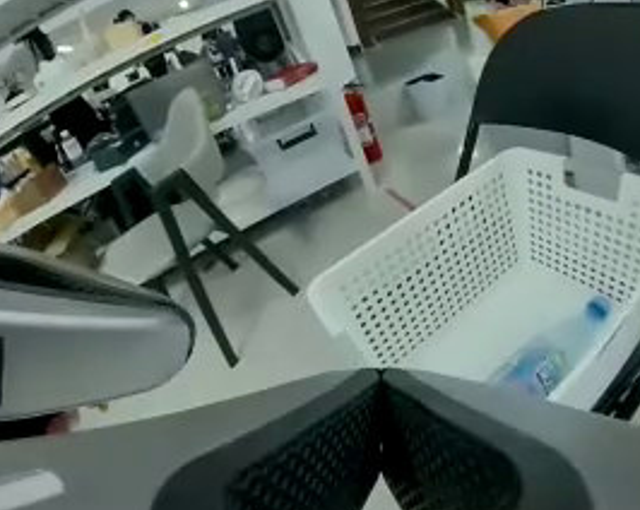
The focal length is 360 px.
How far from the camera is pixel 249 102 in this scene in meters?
1.428

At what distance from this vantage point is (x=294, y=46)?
5.580 feet

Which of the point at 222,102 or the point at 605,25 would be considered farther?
the point at 222,102

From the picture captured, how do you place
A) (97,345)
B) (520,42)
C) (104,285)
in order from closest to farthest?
1. (97,345)
2. (104,285)
3. (520,42)

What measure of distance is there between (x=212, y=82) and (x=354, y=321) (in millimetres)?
1288

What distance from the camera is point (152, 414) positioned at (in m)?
1.236

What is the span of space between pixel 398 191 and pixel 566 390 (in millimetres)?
1507

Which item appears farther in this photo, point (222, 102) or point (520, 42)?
point (222, 102)

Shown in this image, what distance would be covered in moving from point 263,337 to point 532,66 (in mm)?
1167

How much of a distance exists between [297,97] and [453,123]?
1.022m

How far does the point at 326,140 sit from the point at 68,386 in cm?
153.2

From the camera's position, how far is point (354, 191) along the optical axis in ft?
5.878

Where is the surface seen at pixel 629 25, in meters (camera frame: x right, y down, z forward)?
(0.360, -0.261, 0.276)

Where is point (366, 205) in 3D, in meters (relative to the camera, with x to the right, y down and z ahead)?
(0.214, -0.224, 1.653)

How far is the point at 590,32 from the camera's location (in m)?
0.326

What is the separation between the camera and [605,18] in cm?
30.2

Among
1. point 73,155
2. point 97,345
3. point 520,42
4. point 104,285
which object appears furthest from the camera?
point 73,155

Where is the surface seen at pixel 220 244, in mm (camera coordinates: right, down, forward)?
(-501, -47, 1839)

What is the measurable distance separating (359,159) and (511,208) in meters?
1.216

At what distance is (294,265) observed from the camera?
1538 millimetres

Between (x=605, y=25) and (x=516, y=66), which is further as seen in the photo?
(x=516, y=66)

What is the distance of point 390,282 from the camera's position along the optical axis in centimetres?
44.3

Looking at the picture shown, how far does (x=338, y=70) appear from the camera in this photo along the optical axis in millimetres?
1752
